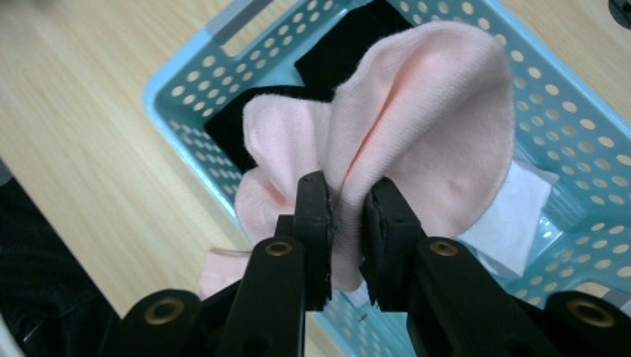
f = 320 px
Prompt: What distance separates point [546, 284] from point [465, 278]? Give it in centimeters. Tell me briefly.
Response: They're about 22.0 centimeters apart.

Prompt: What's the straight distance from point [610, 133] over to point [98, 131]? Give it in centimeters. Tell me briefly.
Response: Somewhere around 39.5 centimeters.

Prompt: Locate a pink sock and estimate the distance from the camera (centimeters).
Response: [417, 127], 8.6 centimeters

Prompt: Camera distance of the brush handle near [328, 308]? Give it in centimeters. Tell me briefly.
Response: I don't see the brush handle anywhere in the frame.

